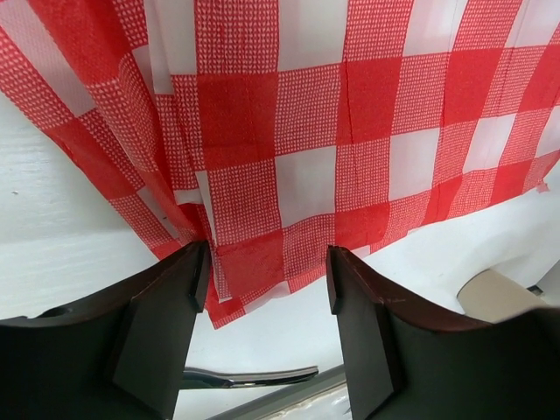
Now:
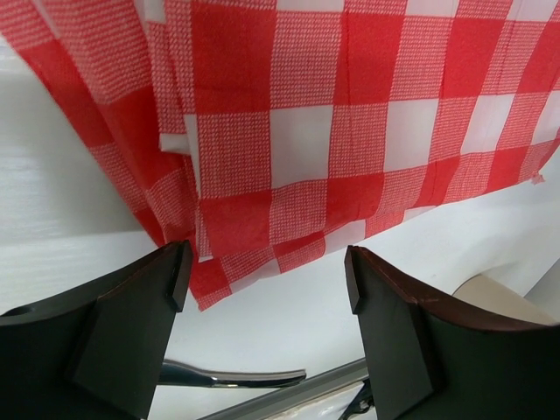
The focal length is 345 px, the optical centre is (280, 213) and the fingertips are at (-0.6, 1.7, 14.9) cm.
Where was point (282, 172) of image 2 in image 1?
[290, 211]
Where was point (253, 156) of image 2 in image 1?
[262, 200]
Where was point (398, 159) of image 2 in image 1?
[402, 187]
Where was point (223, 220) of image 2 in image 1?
[239, 263]
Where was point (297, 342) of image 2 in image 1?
[309, 344]
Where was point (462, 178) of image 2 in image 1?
[465, 195]
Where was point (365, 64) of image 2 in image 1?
[365, 105]
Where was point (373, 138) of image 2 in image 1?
[377, 171]
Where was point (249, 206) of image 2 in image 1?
[263, 247]
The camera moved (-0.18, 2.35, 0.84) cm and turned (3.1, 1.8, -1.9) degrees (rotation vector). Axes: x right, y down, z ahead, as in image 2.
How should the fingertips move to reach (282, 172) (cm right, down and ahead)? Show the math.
Match in image 1: (290, 211)
Lens distortion: small
Without the rotation = (290, 211) rotated by (-3.1, -1.8, 1.9) degrees = (279, 230)
Shift in y = 230 - 172 = 58 px
Pixels from centre = 230 - 213 = 17 px
Depth = (focal length * move down - pixels from centre * move ahead) / shift = (345 * 2.35 - 17 * 0.84) / 58 = (810.75 - 14.28) / 58 = 796.47 / 58 = 13.7 cm
Right of the camera = (x - centre x) * depth / focal length = (282 - 280) * 13.7 / 345 = 0.1 cm
Down from the camera = (y - centre y) * depth / focal length = (172 - 213) * 13.7 / 345 = -1.6 cm
Offset = (right, down, depth) - fingertips = (0.1, -1.6, 13.7) - (-0.6, 1.7, 14.9) = (0.7, -3.3, -1.2) cm
Between the fingers? no
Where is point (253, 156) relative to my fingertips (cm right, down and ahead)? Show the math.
Match in image 1: (262, 200)
Lens distortion: small
Without the rotation = (262, 200) rotated by (-3.1, -1.8, 1.9) degrees = (251, 218)
Shift in y = 218 - 156 = 62 px
Pixels from centre = 218 - 213 = 5 px
Depth = (focal length * move down - pixels from centre * move ahead) / shift = (345 * 2.35 - 5 * 0.84) / 62 = (810.75 - 4.2) / 62 = 806.55 / 62 = 13.0 cm
Right of the camera = (x - centre x) * depth / focal length = (253 - 280) * 13.0 / 345 = -1.0 cm
Down from the camera = (y - centre y) * depth / focal length = (156 - 213) * 13.0 / 345 = -2.1 cm
Offset = (right, down, depth) - fingertips = (-1.0, -2.1, 13.0) - (-0.6, 1.7, 14.9) = (-0.4, -3.8, -1.9) cm
Between the fingers? no
